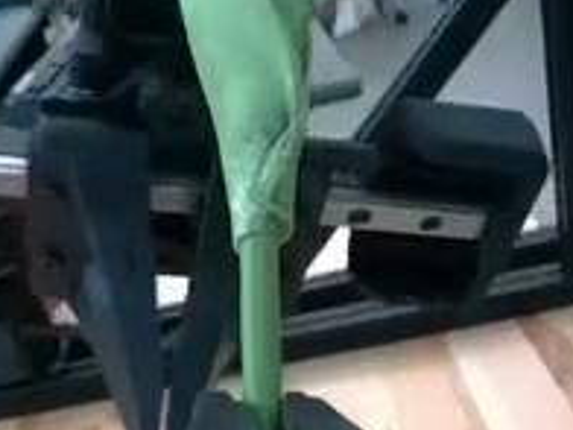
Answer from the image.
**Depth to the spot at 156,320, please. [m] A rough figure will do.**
~0.21 m.

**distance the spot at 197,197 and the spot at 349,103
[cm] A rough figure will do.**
~68 cm.

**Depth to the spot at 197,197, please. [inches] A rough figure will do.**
~10 in.

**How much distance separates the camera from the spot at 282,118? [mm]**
~110 mm.

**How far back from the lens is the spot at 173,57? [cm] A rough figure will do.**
~24 cm.

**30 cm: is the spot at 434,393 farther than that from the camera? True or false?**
True.

